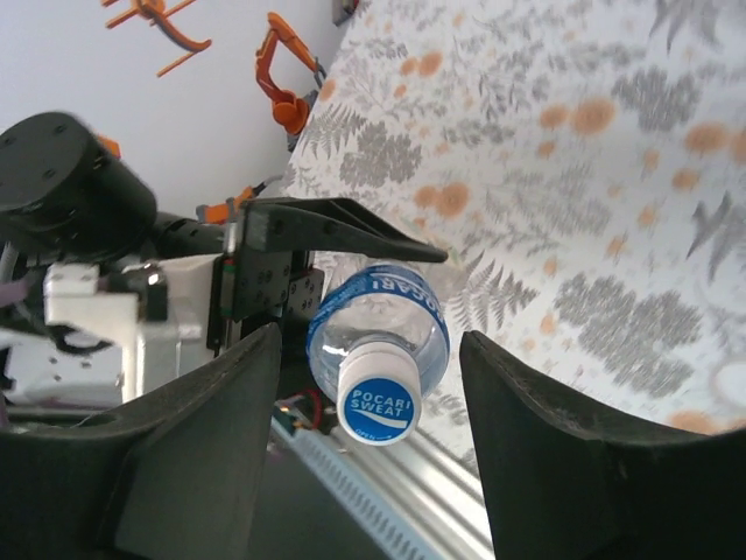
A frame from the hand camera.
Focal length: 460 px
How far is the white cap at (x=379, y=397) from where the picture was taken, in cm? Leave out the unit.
15.7
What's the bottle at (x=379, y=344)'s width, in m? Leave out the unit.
0.061
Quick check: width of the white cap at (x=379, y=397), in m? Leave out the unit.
0.028
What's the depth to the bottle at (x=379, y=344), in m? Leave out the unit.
0.175
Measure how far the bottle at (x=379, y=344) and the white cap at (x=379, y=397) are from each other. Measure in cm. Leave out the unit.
2.4
